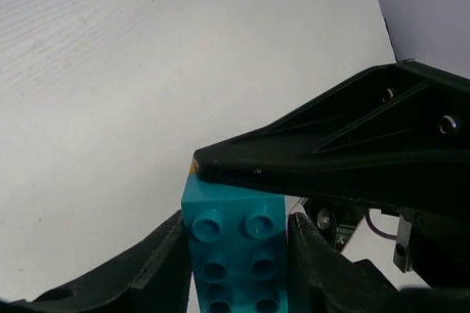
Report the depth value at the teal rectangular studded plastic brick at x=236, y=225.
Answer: 12.2 centimetres
